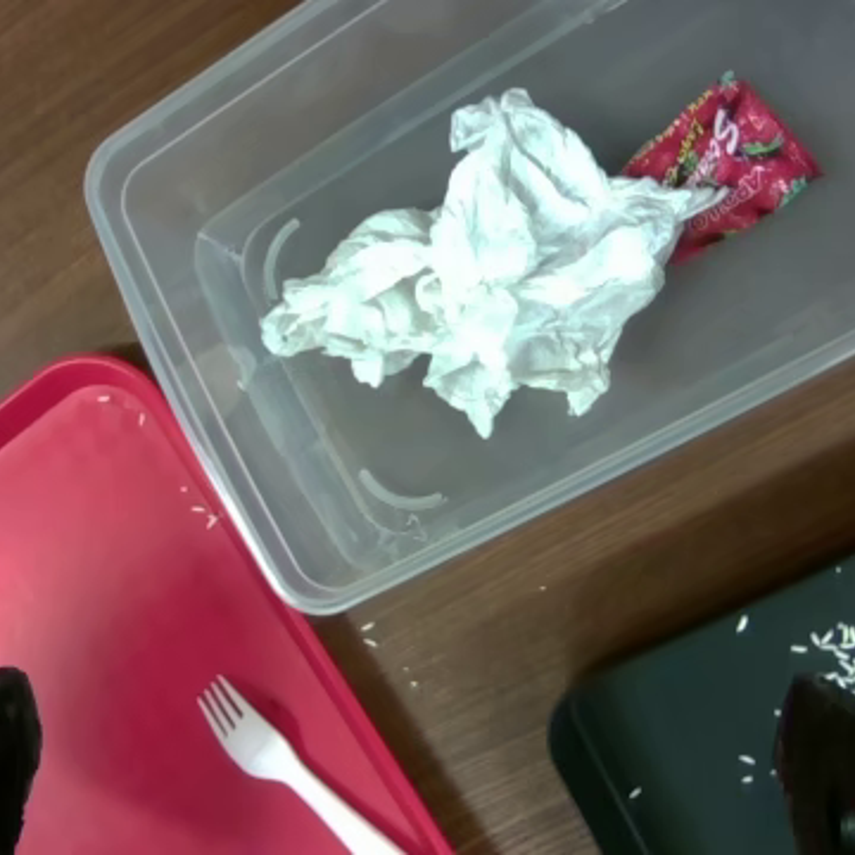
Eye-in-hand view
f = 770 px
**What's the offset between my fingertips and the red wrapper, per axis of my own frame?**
right by 127 millimeters / up by 45 millimeters / forward by 254 millimeters

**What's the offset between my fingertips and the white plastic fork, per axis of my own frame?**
left by 70 millimeters / down by 211 millimeters / forward by 189 millimeters

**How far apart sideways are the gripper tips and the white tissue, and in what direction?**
right by 35 millimeters

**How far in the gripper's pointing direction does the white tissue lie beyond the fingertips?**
229 millimeters

